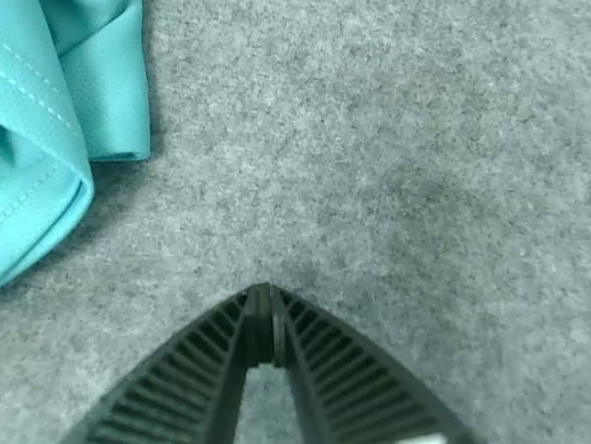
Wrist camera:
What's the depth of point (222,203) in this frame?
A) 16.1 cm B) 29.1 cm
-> A
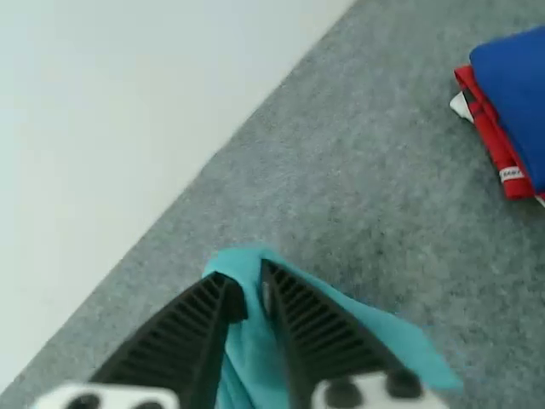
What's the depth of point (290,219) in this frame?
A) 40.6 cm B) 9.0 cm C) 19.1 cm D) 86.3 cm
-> A
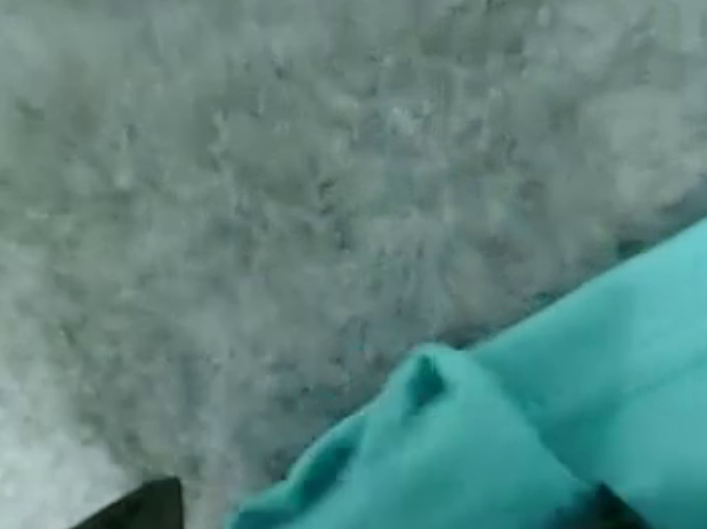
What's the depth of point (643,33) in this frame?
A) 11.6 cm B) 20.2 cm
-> A
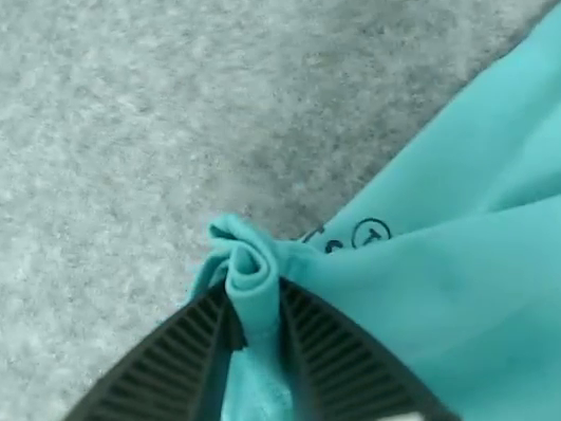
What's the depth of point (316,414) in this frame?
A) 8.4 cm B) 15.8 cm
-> A
